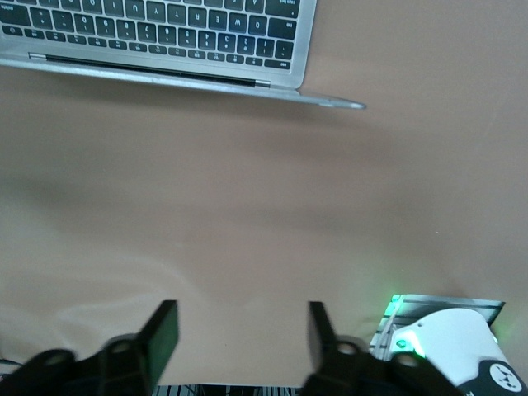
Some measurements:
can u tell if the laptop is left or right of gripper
From the hand's current position, the laptop is to the left.
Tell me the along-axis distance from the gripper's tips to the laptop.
The along-axis distance from the fingertips to the laptop works out to 17.1 cm.
